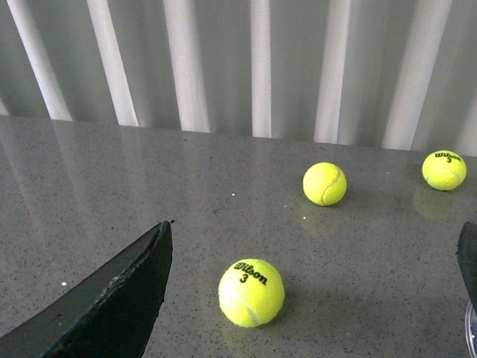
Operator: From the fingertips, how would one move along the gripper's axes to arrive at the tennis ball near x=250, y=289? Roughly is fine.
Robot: You'd move 4 centimeters to the left, 21 centimeters down and 16 centimeters forward.
